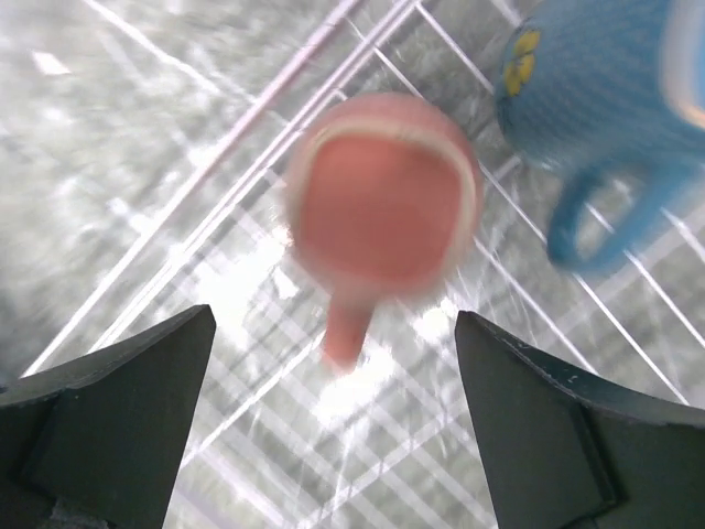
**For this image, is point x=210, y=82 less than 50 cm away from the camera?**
Yep

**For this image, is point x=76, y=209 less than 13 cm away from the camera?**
Nope

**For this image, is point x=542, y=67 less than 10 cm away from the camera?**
Nope

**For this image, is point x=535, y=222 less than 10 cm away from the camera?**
Nope

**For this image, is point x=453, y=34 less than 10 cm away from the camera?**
Nope

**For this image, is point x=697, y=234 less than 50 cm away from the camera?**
Yep

